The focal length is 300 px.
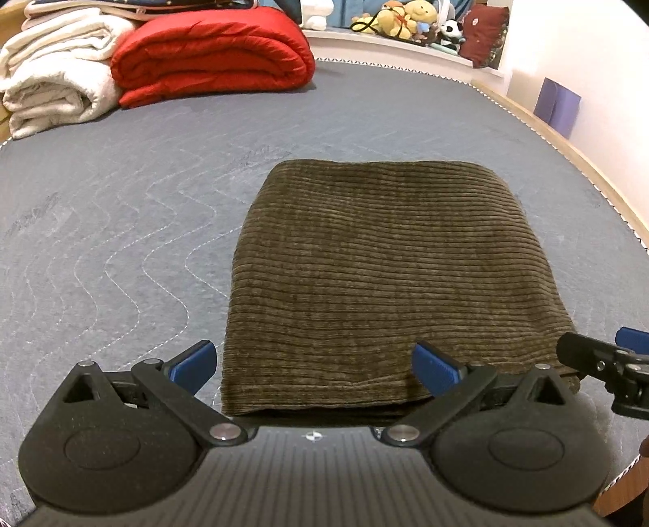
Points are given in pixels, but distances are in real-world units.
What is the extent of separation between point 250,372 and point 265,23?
818 millimetres

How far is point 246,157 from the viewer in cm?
45.5

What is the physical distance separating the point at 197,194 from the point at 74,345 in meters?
0.254

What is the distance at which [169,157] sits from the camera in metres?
0.456

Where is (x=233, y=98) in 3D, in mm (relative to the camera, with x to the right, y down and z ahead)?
(-228, -463, 682)

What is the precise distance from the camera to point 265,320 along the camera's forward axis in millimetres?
202

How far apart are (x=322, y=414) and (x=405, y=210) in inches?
7.78

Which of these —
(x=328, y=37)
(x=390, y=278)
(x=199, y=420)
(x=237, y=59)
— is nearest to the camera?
(x=199, y=420)

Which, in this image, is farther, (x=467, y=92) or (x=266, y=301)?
(x=467, y=92)

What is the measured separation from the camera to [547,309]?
0.727ft

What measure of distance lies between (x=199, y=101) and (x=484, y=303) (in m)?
0.809

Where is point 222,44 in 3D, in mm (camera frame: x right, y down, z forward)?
(-245, -577, 572)

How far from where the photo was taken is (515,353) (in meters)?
0.196

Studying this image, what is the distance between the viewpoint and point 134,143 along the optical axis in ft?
1.632

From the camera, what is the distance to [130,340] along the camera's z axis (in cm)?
23.5

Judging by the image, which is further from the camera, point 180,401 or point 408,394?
point 408,394

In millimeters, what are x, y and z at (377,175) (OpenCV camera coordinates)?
(59, -101, 294)

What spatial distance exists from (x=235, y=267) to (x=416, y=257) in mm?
147

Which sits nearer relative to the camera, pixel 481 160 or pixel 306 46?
pixel 481 160

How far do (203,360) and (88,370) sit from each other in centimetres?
5.3

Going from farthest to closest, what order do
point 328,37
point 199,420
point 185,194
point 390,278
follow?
point 328,37
point 185,194
point 390,278
point 199,420

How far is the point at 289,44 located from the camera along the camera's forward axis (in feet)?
2.034

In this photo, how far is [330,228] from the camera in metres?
0.255
